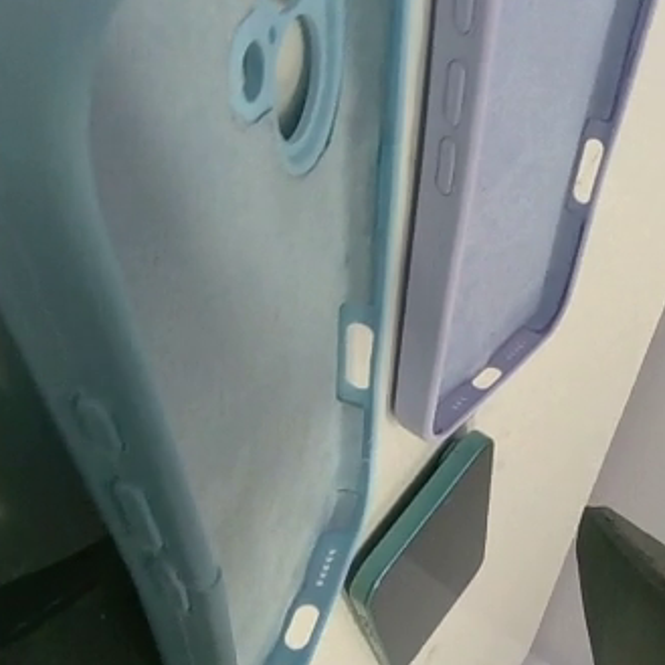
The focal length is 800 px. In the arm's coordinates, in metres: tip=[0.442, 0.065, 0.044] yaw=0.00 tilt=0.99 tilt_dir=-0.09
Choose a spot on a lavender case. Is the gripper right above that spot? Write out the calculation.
Lavender case: pixel (524, 176)
Where the gripper would land: (289, 456)
Gap right in the image ~ 0.091 m
Gap up in the image ~ 0.009 m
Image right, in the arm's axes = (cos(yaw), sin(yaw)) = (cos(0.00), sin(0.00)) = (1.000, 0.000)
Image up, in the arm's axes = (-sin(yaw), cos(yaw)) = (0.000, 1.000)
Move = gap right * image right + gap up * image up = 0.091 * (1.000, 0.000) + 0.009 * (0.000, 1.000) = (0.091, 0.009) m
New position = tip + move = (0.442, 0.065) + (0.091, 0.009) = (0.533, 0.074) m
Distance to move = sqrt(0.091**2 + 0.009**2) = 0.091 m
Lined up (within 0.02 m)? 0.091 >= 0.02, so no
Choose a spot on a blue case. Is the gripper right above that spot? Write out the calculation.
Blue case: pixel (180, 277)
Where the gripper would land: (289, 456)
Gap right in the image ~ -0.010 m
Gap up in the image ~ 0.057 m
Image right, in the arm's axes = (cos(yaw), sin(yaw)) = (cos(0.00), sin(0.00)) = (1.000, 0.000)
Image up, in the arm's axes = (-sin(yaw), cos(yaw)) = (0.000, 1.000)
Move = gap right * image right + gap up * image up = -0.010 * (1.000, 0.000) + 0.057 * (0.000, 1.000) = (-0.010, 0.057) m
New position = tip + move = (0.442, 0.065) + (-0.010, 0.057) = (0.432, 0.122) m
Distance to move = sqrt((-0.010)**2 + 0.057**2) = 0.058 m
Lined up (within 0.02 m)? 0.058 >= 0.02, so no
